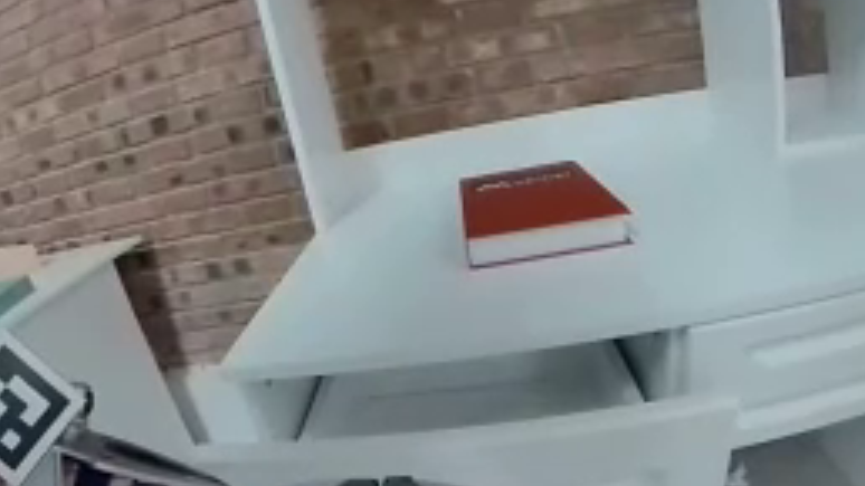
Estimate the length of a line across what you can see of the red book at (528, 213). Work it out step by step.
Actual span ≈ 17.2 cm
Opposite edges: (465, 224), (617, 198)
Apparent span = √((617 - 465)² + (224 - 198)²) = 154 px
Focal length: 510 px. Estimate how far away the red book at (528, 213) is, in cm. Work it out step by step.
Distance = focal length · actual span / apparent span = 510 · 17.2 / 154 = 57.0 cm
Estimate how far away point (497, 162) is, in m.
0.908
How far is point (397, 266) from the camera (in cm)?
58.0
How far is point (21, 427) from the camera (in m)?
0.239
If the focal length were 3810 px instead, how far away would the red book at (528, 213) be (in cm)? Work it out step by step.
Distance = focal length · actual span / apparent span = 3810 · 17.2 / 154 = 425.5 cm
